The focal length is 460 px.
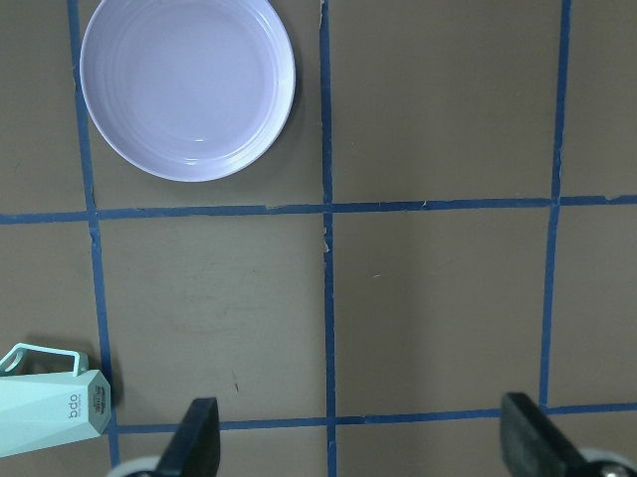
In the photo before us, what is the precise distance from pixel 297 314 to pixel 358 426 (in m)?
0.149

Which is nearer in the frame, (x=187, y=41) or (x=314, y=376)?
(x=187, y=41)

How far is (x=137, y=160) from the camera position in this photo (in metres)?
0.447

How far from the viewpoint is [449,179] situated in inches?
18.96

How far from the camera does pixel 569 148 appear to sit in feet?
1.579

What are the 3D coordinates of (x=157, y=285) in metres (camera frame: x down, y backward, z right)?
(0.048, -0.488, -0.173)

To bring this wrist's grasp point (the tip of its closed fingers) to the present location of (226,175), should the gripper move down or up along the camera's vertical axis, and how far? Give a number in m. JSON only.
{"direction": "up", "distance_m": 0.121}

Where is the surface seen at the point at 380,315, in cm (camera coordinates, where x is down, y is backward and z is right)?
(8.2, -50.2, 6.5)

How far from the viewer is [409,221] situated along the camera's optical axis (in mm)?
487

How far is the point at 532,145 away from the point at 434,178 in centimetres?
10.8

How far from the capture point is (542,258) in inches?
19.63

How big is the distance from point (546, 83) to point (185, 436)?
48.7 centimetres

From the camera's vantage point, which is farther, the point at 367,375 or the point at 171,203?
the point at 367,375

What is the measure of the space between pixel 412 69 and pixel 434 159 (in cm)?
9.3

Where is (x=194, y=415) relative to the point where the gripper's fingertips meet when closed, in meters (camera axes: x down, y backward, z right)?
(-0.007, 0.028, -0.049)

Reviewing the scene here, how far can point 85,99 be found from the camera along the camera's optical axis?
43.0cm

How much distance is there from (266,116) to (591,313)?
41.2 centimetres

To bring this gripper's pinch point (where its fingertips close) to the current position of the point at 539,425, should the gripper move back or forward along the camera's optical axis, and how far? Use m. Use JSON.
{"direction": "back", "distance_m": 0.037}

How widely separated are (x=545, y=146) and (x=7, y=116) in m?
0.547

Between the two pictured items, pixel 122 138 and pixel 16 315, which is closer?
pixel 122 138

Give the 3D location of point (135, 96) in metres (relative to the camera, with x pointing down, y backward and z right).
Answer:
(-0.142, -0.454, -0.182)

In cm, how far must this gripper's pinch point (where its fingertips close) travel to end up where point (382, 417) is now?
39.1

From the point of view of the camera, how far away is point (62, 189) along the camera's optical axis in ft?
1.540

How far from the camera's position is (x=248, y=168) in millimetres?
473

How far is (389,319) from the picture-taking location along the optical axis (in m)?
0.503
